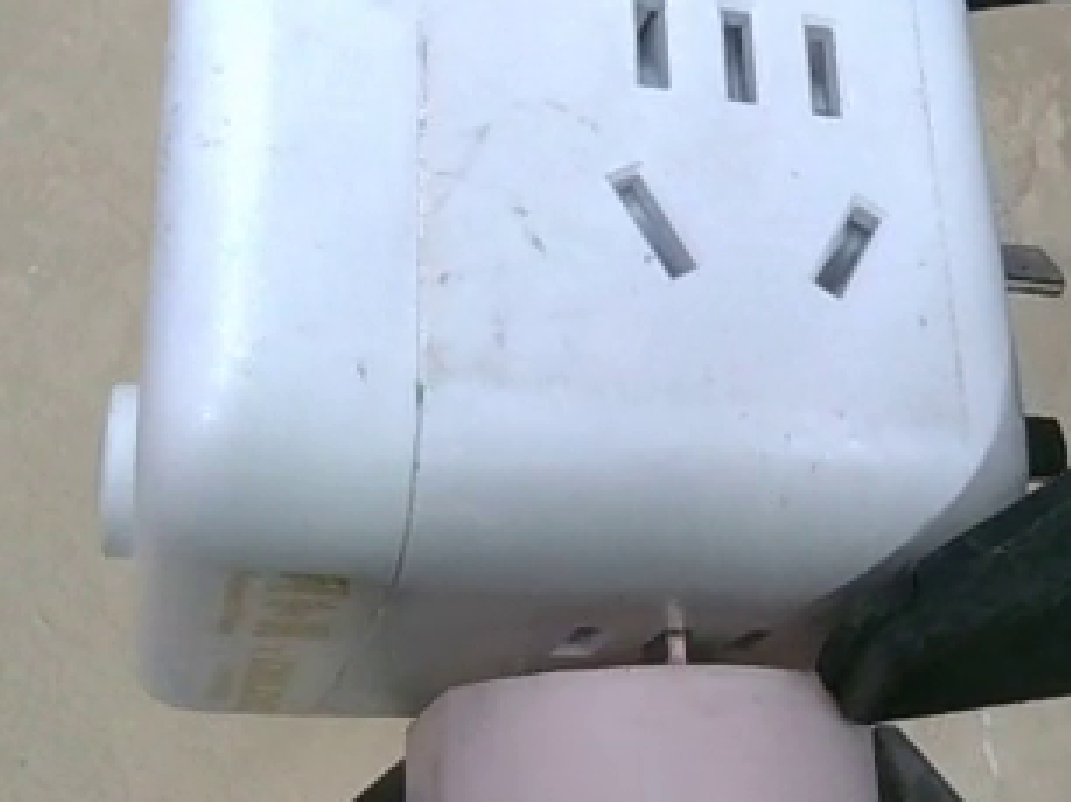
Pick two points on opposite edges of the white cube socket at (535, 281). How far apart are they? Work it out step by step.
Physical size ≈ 5.5 cm
Edges: (157, 230), (1010, 345)
Size in pixels = √((1010 - 157)² + (345 - 230)²) = 861 px
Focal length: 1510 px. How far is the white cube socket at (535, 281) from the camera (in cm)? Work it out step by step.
Distance from the camera = focal length × physical size / size in pixels = 1510 × 5.5 / 861 = 9.6 cm
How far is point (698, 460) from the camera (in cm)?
9.2
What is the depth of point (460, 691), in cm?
10.5
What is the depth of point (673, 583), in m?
0.10
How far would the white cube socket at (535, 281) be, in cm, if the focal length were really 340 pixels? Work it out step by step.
Distance from the camera = focal length × physical size / size in pixels = 340 × 5.5 / 861 = 2.2 cm
